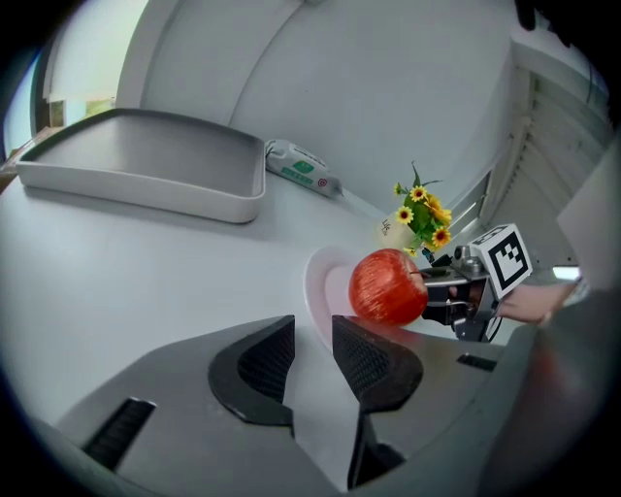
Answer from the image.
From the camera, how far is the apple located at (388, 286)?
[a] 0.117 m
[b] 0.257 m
[a]
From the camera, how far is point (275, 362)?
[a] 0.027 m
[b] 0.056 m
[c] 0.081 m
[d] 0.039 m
[c]
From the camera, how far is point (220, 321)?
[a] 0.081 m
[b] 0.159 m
[a]
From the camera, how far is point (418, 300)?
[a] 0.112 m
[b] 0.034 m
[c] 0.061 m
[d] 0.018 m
[a]
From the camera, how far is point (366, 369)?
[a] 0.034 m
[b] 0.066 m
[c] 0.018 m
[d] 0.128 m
[b]
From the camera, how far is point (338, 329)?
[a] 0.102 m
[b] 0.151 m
[a]
